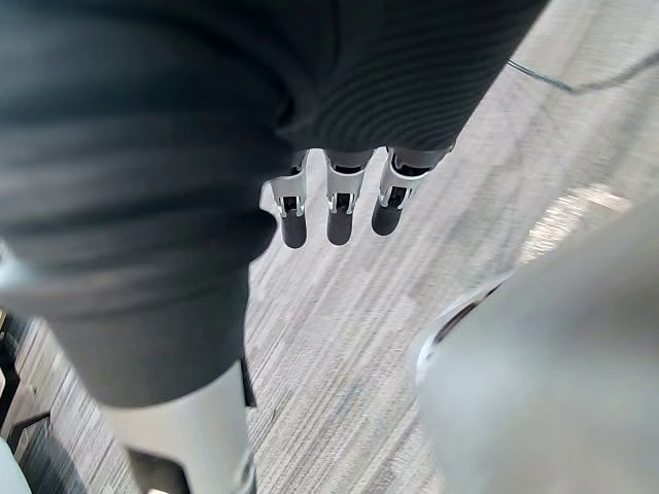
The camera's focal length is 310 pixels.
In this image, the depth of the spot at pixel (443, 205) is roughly 0.567 metres.
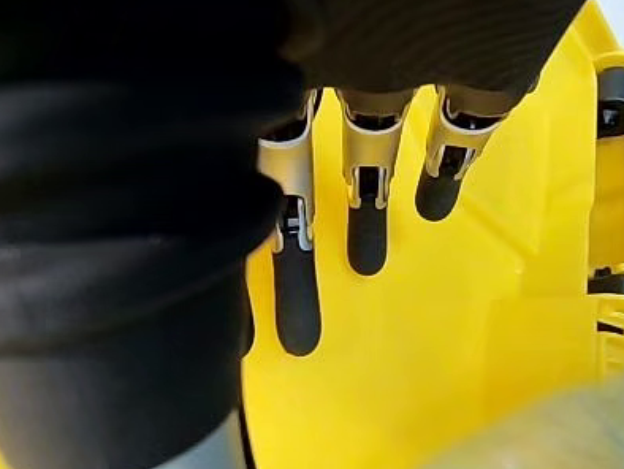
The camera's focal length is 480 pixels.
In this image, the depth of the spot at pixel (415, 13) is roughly 0.066 metres.
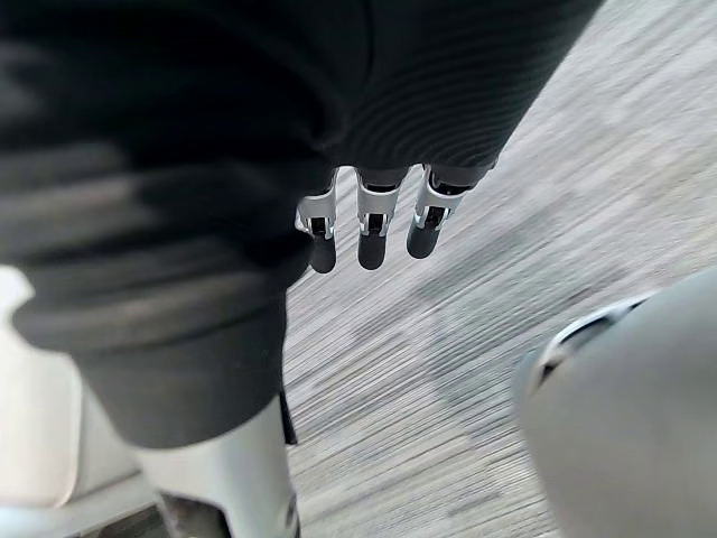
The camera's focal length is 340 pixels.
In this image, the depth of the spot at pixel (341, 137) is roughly 0.063 metres.
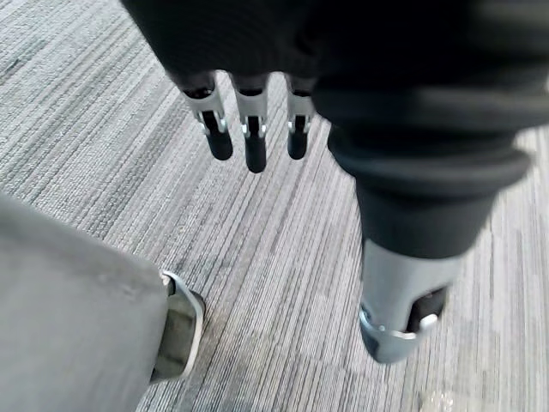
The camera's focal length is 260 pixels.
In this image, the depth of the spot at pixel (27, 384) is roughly 0.095 metres.
